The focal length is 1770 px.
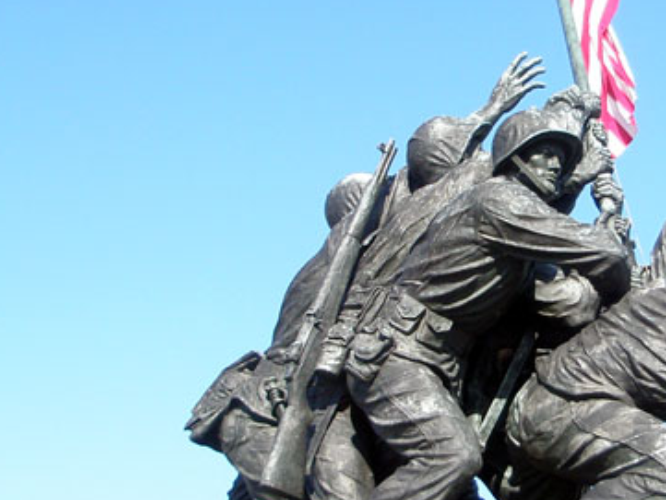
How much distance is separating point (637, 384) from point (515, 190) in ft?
3.82

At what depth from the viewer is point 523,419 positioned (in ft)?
29.6

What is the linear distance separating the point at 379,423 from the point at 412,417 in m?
0.22

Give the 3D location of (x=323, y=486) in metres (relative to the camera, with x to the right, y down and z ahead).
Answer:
(-0.05, 1.23, 9.23)

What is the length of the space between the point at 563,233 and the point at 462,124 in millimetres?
1681

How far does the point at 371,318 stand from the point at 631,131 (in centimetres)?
349

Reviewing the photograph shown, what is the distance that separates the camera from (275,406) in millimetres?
9964

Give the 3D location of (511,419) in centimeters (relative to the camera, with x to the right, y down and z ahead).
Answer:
(93, 88, 914)

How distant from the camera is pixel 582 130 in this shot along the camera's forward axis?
921 cm

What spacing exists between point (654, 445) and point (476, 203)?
4.89ft

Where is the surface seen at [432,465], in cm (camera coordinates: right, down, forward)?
(49, 106, 865)

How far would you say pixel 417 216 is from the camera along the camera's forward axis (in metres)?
9.91

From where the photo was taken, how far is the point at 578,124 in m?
9.14

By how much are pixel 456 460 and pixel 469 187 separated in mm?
1772

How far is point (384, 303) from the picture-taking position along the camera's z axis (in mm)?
9223

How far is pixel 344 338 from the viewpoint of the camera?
9.31 m

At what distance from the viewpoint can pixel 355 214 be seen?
1017 cm

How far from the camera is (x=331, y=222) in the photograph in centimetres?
1102
